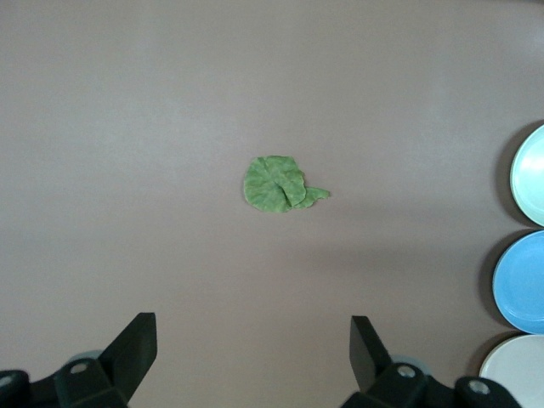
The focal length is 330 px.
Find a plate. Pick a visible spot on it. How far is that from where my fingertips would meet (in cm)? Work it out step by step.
Where the fingertips would meet: at (253, 332), depth ≈ 16.4 cm
Plate: at (518, 278), depth ≈ 61.3 cm
Forward = object depth − fingertip depth = 61.3 − 16.4 = 44.9 cm
Right of the fingertips ≈ 46.9 cm
Down from the fingertips ≈ 7.1 cm
Total distance = √(forward² + right² + down²) = √(44.9² + 46.9² + 7.1²) = 65.3 cm
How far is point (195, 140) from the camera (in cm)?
58.7
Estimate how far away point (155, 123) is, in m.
0.58
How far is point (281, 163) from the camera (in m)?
0.59
